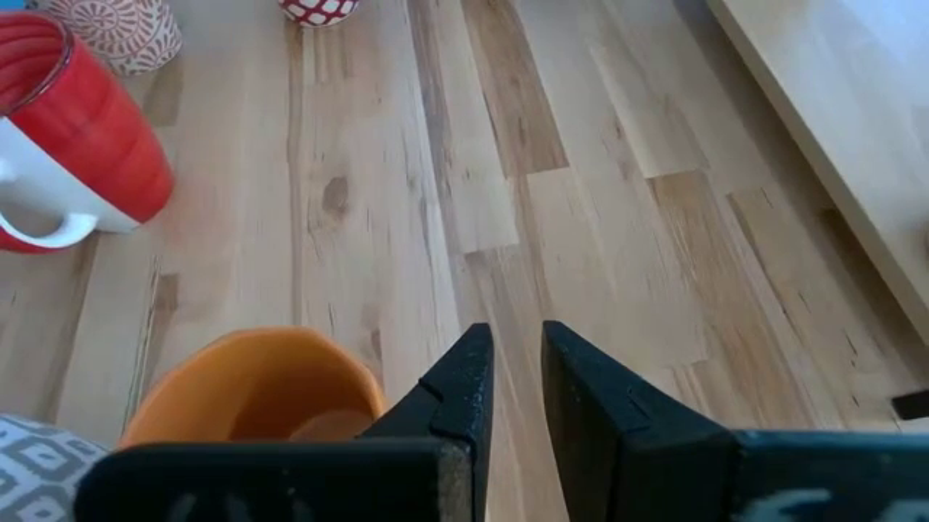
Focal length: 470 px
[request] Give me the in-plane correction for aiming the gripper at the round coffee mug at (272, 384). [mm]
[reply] left 94; down 61
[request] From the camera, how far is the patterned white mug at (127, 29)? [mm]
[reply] 339
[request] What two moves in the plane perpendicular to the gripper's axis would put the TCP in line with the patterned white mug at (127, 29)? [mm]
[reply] left 263; up 94
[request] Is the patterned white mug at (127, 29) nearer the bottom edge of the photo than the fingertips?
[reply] no
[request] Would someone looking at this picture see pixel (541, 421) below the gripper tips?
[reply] yes
